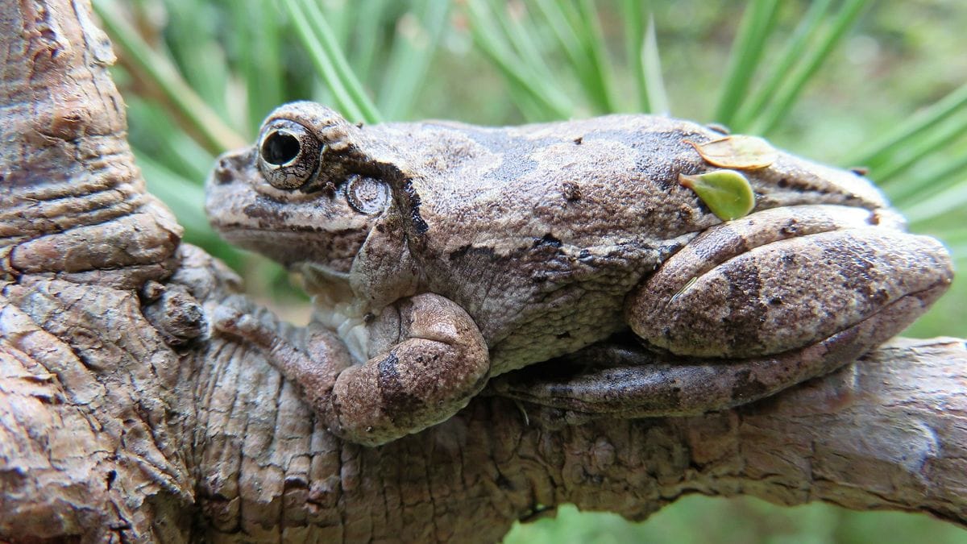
the gray-brown frog at <555, 264> broader than 4cm -> no
Compute the real length of the gray-brown frog at <555, 264>. Measure in centimeters. -> 4.3cm end to end.
